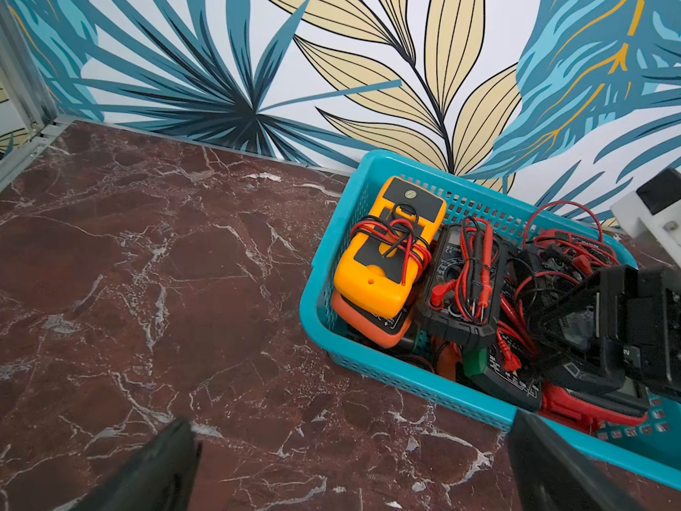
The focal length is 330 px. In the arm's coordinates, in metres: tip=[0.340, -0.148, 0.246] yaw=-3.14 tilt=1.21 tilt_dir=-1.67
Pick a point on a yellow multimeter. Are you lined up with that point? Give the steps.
Yellow multimeter: pixel (369, 272)
Going straight down, the gripper lands at: (276, 509)
Offset right in the picture ≈ 0.042 m
Offset up in the picture ≈ 0.138 m
Picture right, in the arm's axes = (cos(yaw), sin(yaw)) = (cos(-3.14), sin(-3.14)) = (-1.000, -0.002)
Picture up, in the arm's axes = (-sin(yaw), cos(yaw)) = (0.002, -1.000)
Move = offset right * picture right + offset up * picture up = 0.042 * (-1.000, -0.002) + 0.138 * (0.002, -1.000) = (-0.042, -0.138) m
Goal = tip + move = (0.340, -0.148) + (-0.042, -0.138) = (0.298, -0.286) m
Length of the move = sqrt((-0.042)^2 + (-0.138)^2) = 0.144 m
Lined up (within 0.02 m)? 0.144 >= 0.02, so no
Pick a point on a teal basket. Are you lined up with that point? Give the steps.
Teal basket: pixel (664, 450)
Going straight down, the gripper lands at: (276, 509)
Offset right in the picture ≈ 0.315 m
Offset up in the picture ≈ 0.036 m
Picture right, in the arm's axes = (cos(yaw), sin(yaw)) = (cos(-3.14), sin(-3.14)) = (-1.000, -0.002)
Picture up, in the arm's axes = (-sin(yaw), cos(yaw)) = (0.002, -1.000)
Move = offset right * picture right + offset up * picture up = 0.315 * (-1.000, -0.002) + 0.036 * (0.002, -1.000) = (-0.315, -0.037) m
Goal = tip + move = (0.340, -0.148) + (-0.315, -0.037) = (0.025, -0.185) m
Length of the move = sqrt((-0.315)^2 + (-0.037)^2) = 0.317 m
Lined up (within 0.02 m)? 0.317 >= 0.02, so no
